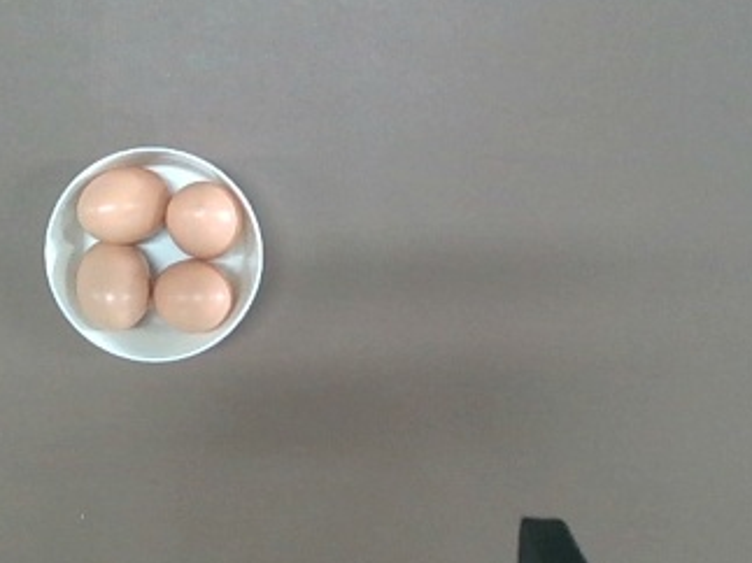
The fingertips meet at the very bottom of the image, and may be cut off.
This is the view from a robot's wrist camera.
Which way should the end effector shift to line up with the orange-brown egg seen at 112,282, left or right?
For the orange-brown egg seen at 112,282, it's left.

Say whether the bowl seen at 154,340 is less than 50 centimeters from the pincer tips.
Yes

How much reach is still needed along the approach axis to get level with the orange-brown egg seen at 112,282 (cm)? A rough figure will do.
The orange-brown egg seen at 112,282 is 33 centimeters ahead.

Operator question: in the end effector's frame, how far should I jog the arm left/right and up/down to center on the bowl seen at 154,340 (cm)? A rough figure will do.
Move 8 centimeters left and 5 centimeters down.

